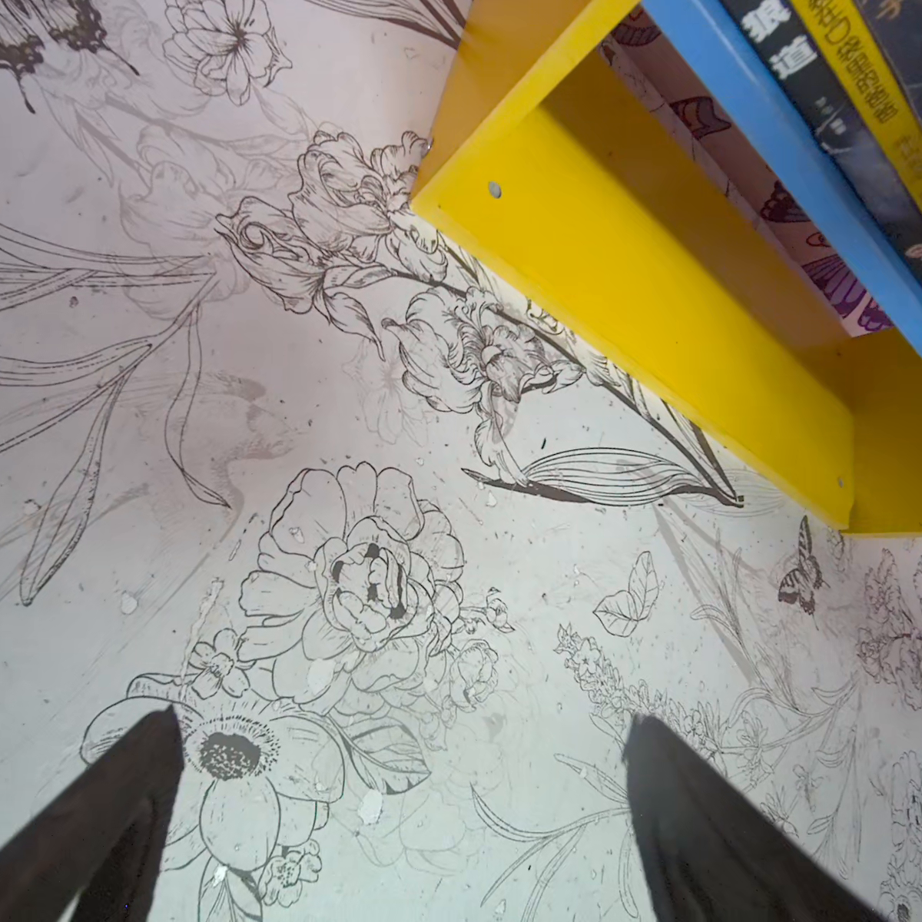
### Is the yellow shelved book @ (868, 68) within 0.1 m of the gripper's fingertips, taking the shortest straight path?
No

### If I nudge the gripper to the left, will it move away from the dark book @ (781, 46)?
Yes

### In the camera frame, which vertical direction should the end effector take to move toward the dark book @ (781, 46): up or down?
Up

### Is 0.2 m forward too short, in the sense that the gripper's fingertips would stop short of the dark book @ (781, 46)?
No

